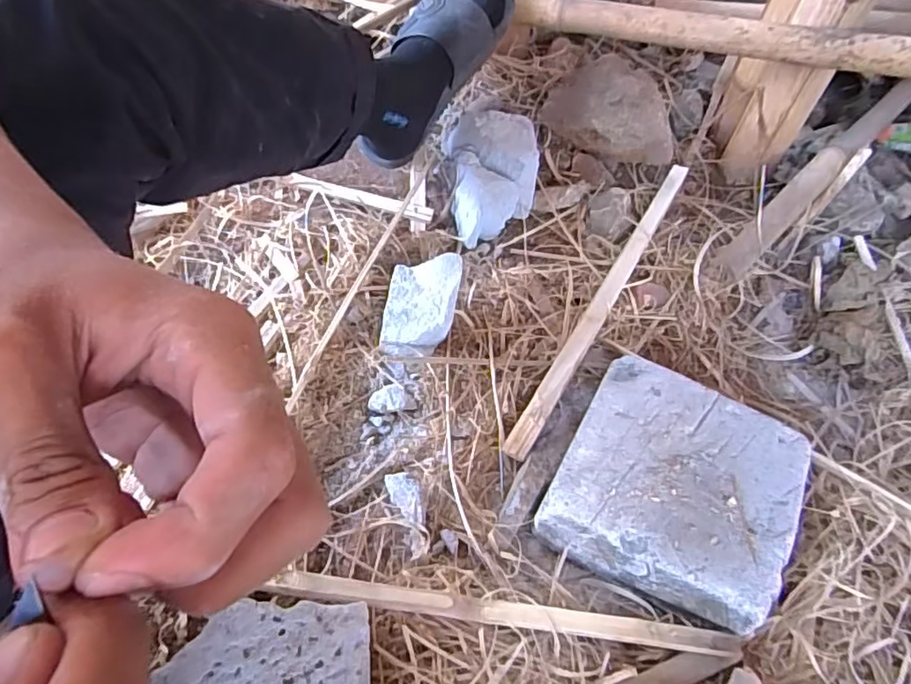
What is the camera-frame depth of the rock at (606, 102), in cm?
83.9
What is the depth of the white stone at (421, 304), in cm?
64.3
